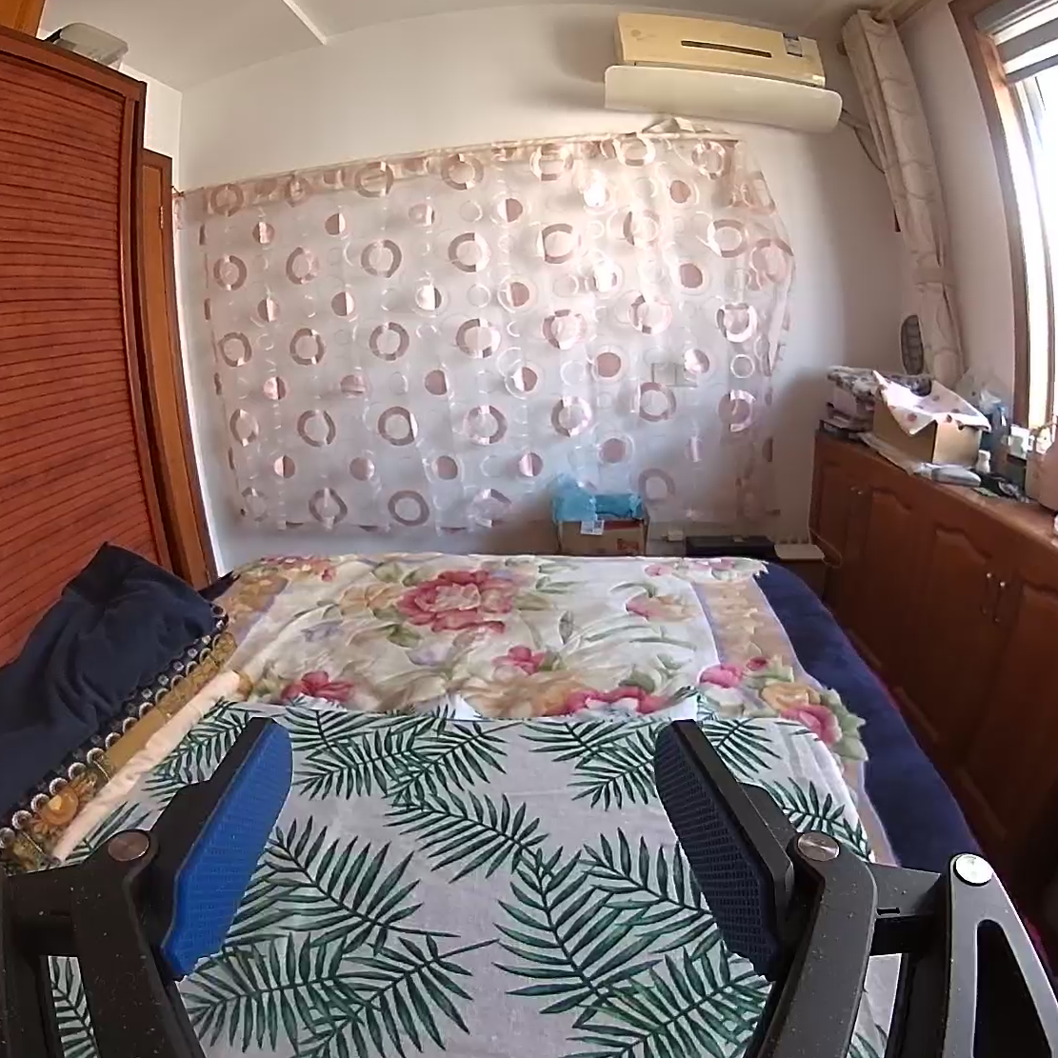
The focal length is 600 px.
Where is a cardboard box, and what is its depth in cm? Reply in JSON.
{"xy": [611, 537], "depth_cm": 189.3}
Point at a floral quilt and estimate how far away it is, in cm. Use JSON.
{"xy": [474, 954], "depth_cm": 27.5}
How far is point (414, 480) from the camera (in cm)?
216.8
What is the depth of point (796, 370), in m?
1.793
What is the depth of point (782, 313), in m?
1.732
